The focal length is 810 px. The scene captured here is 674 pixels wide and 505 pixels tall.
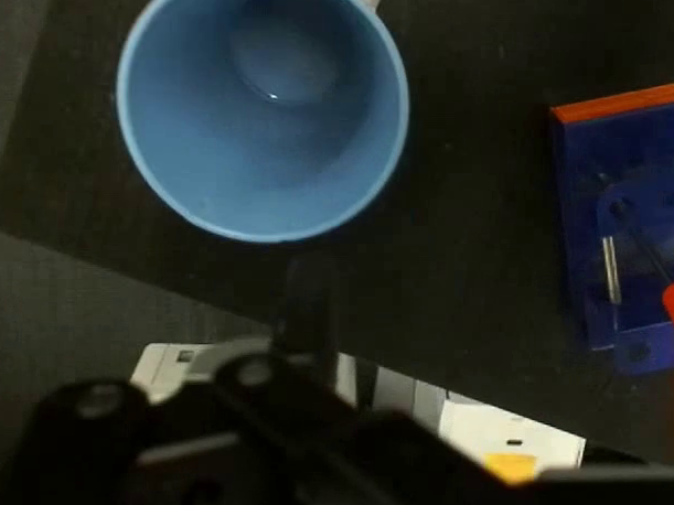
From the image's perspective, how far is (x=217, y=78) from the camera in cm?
35.7

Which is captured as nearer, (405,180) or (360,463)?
(360,463)

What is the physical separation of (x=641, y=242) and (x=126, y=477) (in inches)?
13.33

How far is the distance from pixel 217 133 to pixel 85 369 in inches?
52.48

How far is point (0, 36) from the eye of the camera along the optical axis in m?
1.392

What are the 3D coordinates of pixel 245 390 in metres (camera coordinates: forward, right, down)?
(0.109, -0.012, 0.018)

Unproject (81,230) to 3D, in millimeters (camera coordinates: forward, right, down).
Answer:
(437, -130, -11)

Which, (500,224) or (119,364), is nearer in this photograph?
(500,224)

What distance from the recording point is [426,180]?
43.2 centimetres

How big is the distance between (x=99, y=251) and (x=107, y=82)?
88mm

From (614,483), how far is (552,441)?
1.498ft

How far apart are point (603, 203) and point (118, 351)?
1.313 meters

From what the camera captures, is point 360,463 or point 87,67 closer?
point 360,463

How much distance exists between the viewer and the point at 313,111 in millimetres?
377

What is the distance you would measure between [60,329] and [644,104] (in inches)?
53.03

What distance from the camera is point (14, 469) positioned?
9.5 centimetres

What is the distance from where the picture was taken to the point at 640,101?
0.401 metres

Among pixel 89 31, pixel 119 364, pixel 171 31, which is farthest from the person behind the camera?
pixel 119 364

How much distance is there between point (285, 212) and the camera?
0.293 metres

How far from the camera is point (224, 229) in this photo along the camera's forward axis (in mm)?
277

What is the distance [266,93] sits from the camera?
387 millimetres

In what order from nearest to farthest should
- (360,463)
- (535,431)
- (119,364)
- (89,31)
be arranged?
(360,463), (89,31), (535,431), (119,364)

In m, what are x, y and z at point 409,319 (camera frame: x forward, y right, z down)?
(0.457, 0.042, 0.038)
